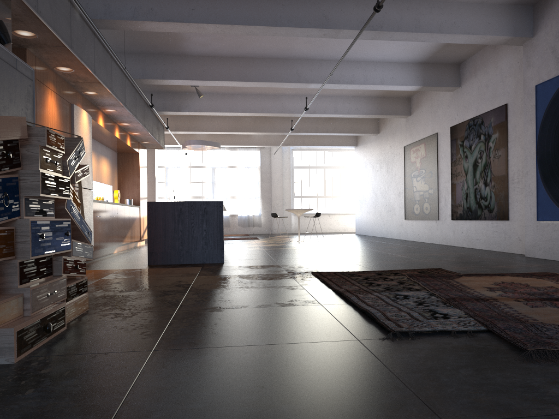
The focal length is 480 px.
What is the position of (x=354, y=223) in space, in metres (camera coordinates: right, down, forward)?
(2.48, 0.15, 22.05)

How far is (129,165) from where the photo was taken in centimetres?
1257

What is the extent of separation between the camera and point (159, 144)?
1309cm

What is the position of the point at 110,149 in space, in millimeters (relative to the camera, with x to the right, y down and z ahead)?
(-4641, -1735, 11832)

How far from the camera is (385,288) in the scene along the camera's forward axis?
4472 mm

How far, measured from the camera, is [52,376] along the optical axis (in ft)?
6.99

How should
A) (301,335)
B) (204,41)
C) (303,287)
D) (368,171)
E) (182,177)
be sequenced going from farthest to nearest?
(182,177), (368,171), (204,41), (303,287), (301,335)

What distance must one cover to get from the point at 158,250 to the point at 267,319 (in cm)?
452

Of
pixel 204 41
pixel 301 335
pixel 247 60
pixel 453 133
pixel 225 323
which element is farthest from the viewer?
pixel 453 133

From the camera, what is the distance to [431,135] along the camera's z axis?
11982 millimetres

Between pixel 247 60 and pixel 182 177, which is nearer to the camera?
pixel 247 60

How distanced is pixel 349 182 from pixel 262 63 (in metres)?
12.7

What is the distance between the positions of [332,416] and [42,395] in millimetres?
1143

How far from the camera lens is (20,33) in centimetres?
521

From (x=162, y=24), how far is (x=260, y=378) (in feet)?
20.4

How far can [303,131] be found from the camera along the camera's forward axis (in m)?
15.9

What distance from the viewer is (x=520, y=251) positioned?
8394mm

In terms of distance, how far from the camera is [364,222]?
18104 millimetres

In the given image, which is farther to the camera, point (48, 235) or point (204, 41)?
point (204, 41)

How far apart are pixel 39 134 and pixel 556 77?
694cm

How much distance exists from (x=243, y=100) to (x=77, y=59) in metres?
6.88

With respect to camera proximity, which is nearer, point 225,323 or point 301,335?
point 301,335

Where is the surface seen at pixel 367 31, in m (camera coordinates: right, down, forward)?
(1.00, -2.83, 7.25)
